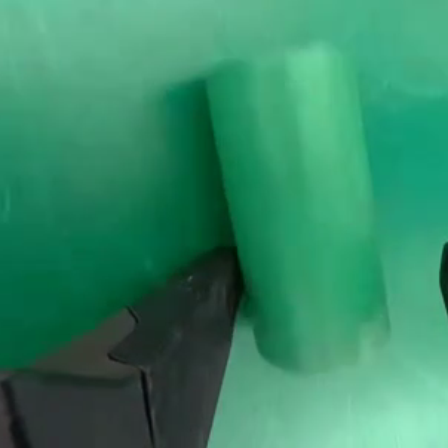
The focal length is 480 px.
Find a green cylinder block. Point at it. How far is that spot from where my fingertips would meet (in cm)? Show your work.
Where the fingertips would meet: pixel (333, 269), depth ≈ 11.0 cm
Green cylinder block: pixel (300, 196), depth ≈ 9.1 cm
Ahead = object depth - fingertip depth = 9.1 - 11.0 = -1.9 cm
Right of the fingertips ≈ -0.8 cm
Down from the fingertips ≈ -1.7 cm
Distance = sqrt(ahead^2 + right^2 + down^2) = sqrt((-1.9)^2 + (-0.8)^2 + (-1.7)^2) = 2.7 cm
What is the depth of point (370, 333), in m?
0.099
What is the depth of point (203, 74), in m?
0.098
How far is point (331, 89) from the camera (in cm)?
9.3
